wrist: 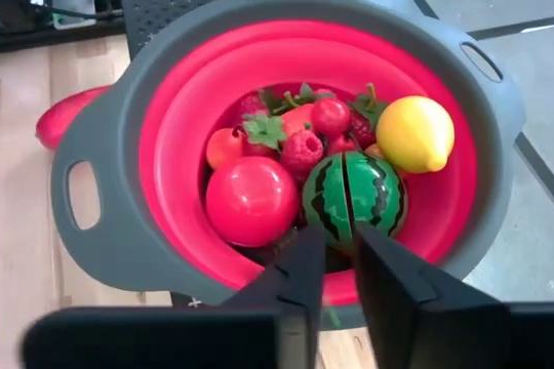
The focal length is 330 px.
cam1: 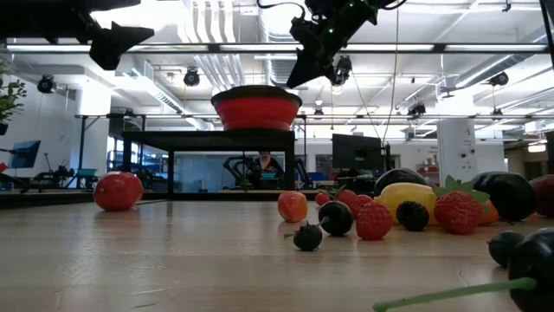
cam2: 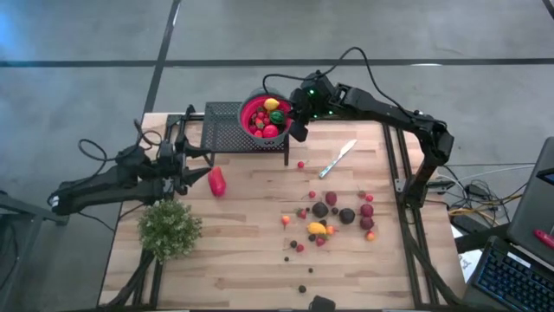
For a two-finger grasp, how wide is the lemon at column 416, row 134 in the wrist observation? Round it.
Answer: 0.04 m
